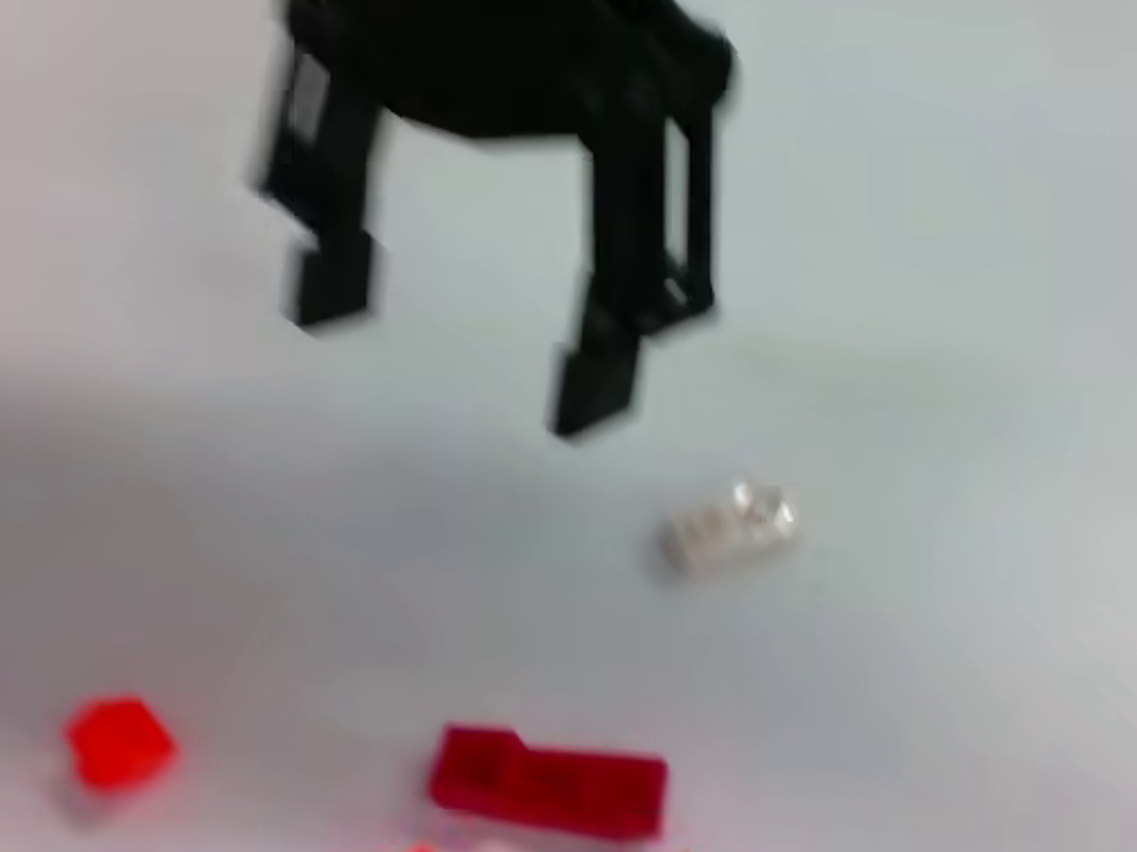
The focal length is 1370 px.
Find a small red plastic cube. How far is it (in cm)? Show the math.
Position in the image: (120, 745)
Edges: (97, 701), (138, 784)
Apparent size = √((138 - 97)² + (784 - 701)²) = 93 px
True size ≈ 1.9 cm
Distance = focal length · true size / apparent size = 1370 · 1.9 / 93 = 28.0 cm
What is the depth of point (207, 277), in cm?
37.7
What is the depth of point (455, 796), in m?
0.29
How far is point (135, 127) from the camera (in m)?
0.41
